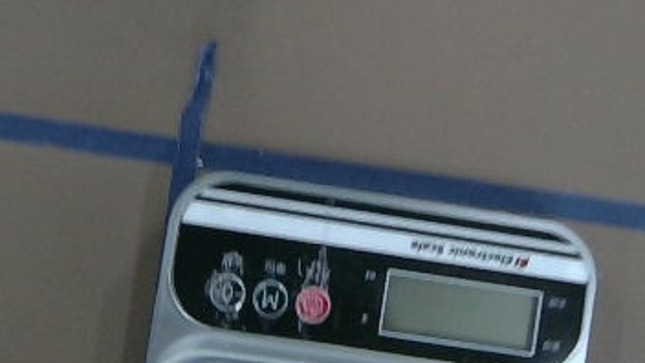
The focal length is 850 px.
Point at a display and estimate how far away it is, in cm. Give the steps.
Pixel: (470, 314)
Opposite edges: (384, 301), (535, 323)
Apparent size = √((535 - 384)² + (323 - 301)²) = 153 px
Actual size ≈ 5.3 cm
Distance from the camera = focal length × actual size / apparent size = 850 × 5.3 / 153 = 29.4 cm
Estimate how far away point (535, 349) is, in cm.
29.4
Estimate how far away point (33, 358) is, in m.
0.300
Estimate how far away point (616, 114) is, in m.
0.315
